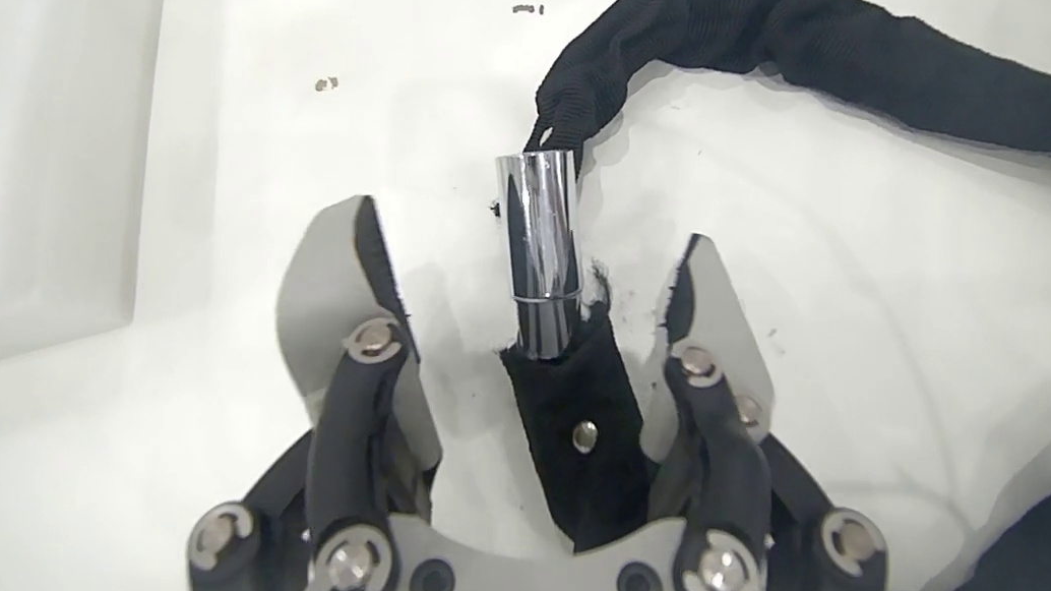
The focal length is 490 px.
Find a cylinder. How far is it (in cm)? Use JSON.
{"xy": [538, 183], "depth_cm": 11.2}
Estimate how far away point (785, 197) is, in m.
0.140
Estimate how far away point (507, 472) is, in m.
0.128
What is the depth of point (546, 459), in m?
0.113
